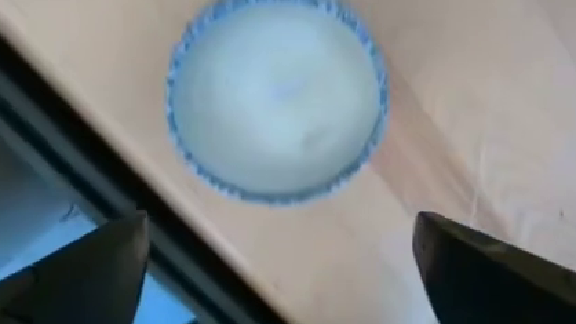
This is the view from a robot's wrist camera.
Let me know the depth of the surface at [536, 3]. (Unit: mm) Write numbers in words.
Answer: One hundred forty-six millimetres.
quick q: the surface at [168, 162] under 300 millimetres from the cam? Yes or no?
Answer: Yes.
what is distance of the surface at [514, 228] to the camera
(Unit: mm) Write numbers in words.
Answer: One hundred eighty-one millimetres.
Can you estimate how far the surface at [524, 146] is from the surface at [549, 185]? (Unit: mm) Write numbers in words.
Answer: Twenty millimetres.
